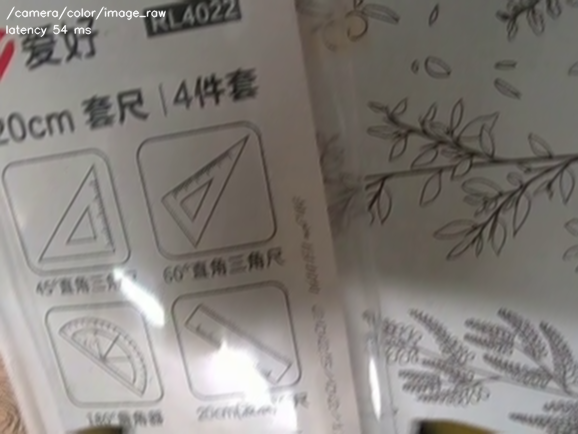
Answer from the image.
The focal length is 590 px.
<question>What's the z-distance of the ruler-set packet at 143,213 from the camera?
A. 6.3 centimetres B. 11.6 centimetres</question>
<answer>B</answer>
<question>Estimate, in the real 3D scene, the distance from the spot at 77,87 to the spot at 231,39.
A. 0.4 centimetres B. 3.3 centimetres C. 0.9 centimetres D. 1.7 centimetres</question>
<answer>B</answer>
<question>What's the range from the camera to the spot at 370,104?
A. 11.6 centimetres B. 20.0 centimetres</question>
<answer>A</answer>
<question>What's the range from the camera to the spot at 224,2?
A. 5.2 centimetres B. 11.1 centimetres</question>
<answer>B</answer>
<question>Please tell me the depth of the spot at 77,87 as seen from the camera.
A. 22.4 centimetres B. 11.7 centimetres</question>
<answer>B</answer>
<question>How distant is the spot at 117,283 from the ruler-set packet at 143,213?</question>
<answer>1.6 centimetres</answer>
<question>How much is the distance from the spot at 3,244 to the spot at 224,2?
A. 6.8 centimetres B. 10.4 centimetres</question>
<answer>A</answer>
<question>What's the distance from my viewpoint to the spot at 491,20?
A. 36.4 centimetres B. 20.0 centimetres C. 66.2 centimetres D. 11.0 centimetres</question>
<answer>D</answer>
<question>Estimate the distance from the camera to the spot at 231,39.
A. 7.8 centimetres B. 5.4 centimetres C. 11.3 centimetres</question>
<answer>C</answer>
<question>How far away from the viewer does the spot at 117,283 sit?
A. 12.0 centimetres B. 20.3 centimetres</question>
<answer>A</answer>
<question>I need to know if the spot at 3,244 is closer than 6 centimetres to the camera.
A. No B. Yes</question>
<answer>A</answer>
